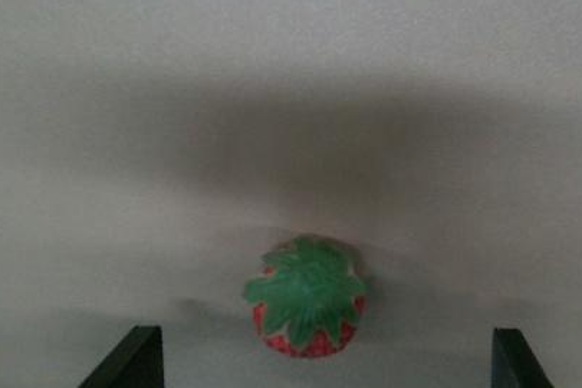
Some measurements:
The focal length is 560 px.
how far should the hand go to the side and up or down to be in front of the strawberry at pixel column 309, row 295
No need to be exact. Left: 0 centimetres, up: 2 centimetres.
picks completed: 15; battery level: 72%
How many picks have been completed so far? 15 picks have been completed so far.
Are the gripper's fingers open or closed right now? The gripper's fingers are open, spread well apart.
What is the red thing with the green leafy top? It looks like a strawberry, possibly an artificial one.
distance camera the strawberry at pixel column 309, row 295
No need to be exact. 14 centimetres.
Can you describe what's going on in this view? A strawberry with a green leafy cap sits on a plain greyish surface, with a broad soft shadow falling behind it. Two dark gripper fingertips poke in at the bottom corners, one on each side.
